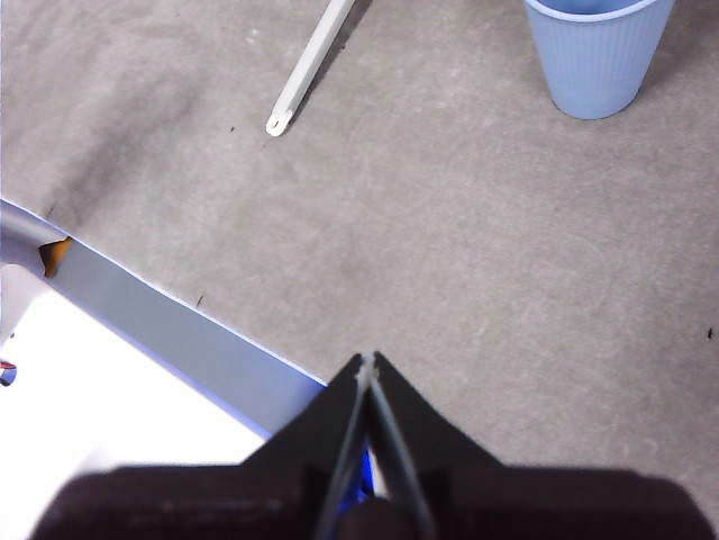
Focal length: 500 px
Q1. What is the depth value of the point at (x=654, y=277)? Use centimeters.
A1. Approximately 30.0 centimeters

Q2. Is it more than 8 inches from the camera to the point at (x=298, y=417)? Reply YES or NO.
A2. NO

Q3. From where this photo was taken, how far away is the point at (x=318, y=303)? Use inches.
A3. Approximately 14.6 inches

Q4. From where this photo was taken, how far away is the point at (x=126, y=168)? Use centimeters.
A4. Approximately 48.5 centimeters

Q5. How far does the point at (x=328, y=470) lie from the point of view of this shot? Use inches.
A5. Approximately 3.0 inches

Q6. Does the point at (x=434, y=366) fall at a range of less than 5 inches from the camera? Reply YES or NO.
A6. NO

